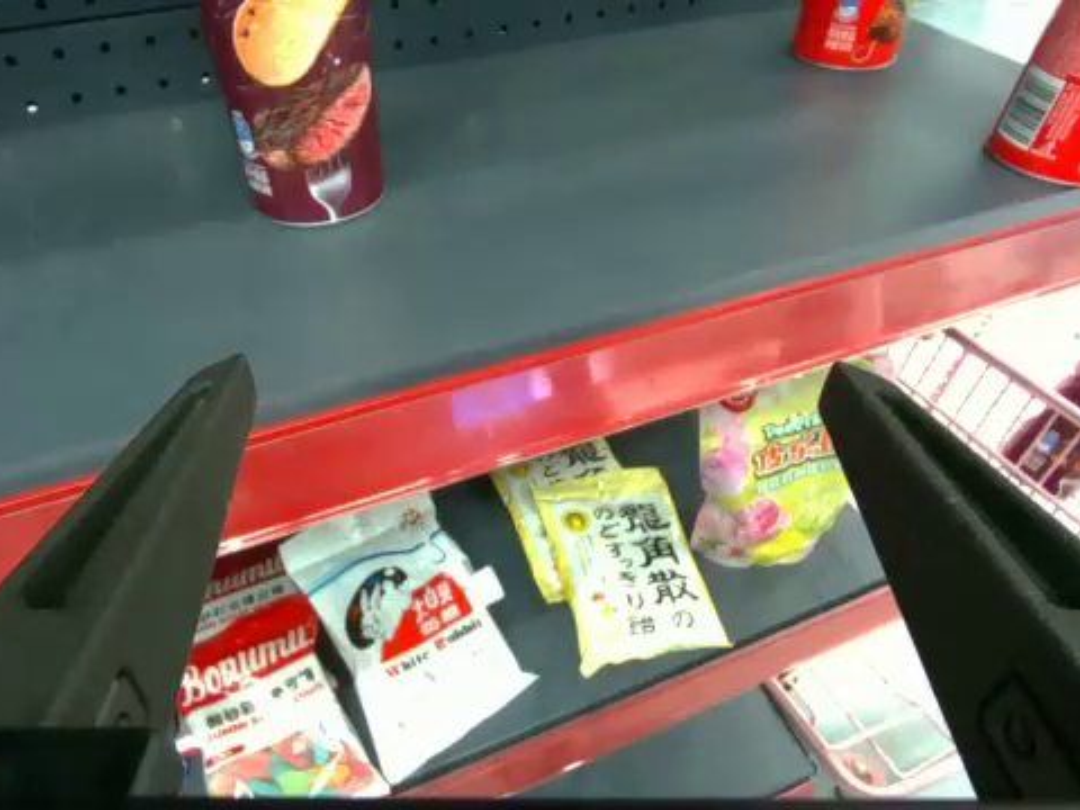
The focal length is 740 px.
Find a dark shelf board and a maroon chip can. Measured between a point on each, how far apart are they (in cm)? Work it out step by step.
Dark shelf board: pixel (554, 268), depth ≈ 31.6 cm
Maroon chip can: pixel (291, 102), depth ≈ 30.7 cm
Gap across the image ≈ 12.9 cm
Depth gap = 31.6 - 30.7 = 0.9 cm
Straight-line distance = √(gap across the image² + depth gap²) = √(12.9² + 0.9²) = 12.9 cm
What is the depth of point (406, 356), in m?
0.278
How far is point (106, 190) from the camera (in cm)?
38.3
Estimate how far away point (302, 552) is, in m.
0.635
